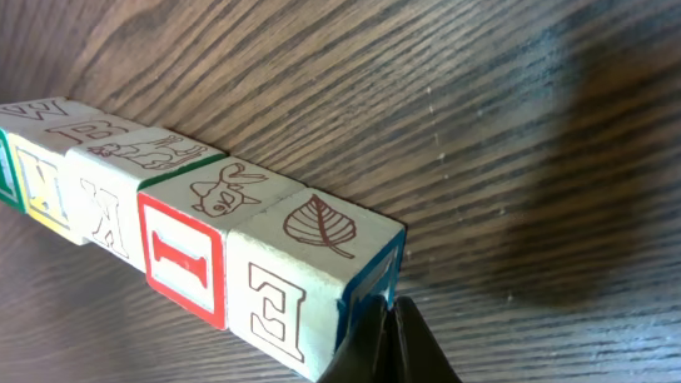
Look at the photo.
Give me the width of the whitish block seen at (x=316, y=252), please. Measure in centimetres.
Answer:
roughly 3.2 centimeters
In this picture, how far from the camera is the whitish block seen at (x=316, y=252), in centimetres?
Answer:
roughly 8.6 centimeters
